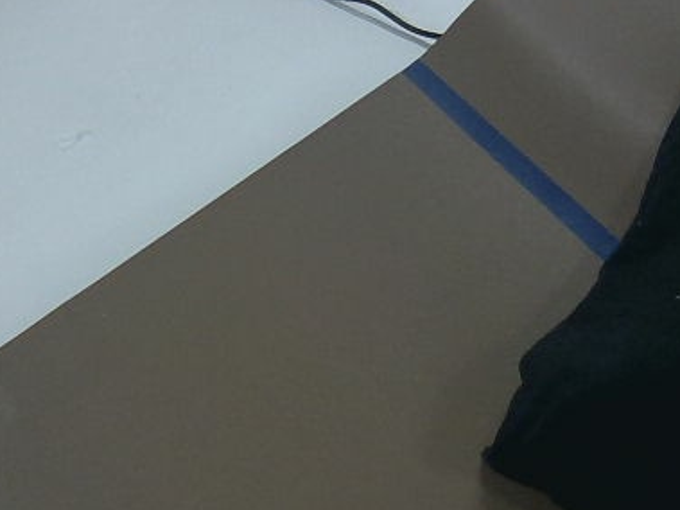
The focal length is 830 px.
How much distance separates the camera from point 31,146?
1.881 feet

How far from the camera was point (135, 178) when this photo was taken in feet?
1.764

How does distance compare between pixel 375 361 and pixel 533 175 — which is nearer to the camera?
pixel 375 361

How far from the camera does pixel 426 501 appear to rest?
0.963ft

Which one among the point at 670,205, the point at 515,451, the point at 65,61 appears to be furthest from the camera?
the point at 65,61

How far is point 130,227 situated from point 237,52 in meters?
0.145

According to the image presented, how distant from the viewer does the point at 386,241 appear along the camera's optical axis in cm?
35.0

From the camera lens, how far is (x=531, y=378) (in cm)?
28.8

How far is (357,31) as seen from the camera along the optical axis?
0.559 metres

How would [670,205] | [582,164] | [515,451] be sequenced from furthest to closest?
[582,164] > [670,205] > [515,451]

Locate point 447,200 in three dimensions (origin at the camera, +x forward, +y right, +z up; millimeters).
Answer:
(353, 45, 23)

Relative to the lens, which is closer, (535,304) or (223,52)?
(535,304)

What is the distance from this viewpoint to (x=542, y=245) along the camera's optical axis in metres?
0.333

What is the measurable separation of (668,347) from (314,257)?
14.5 cm

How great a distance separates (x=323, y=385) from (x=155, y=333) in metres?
0.080

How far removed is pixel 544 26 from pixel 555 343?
0.165 metres

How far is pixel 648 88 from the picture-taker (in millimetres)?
357

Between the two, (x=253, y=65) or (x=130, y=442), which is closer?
(x=130, y=442)

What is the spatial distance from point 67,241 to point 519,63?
29.9 centimetres

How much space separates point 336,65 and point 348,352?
0.893 ft

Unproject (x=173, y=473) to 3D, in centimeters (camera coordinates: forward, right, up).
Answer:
(32.1, -6.5, -8.4)

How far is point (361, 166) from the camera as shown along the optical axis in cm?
37.1

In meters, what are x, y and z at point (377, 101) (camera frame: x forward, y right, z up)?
(0.387, 0.017, 0.070)
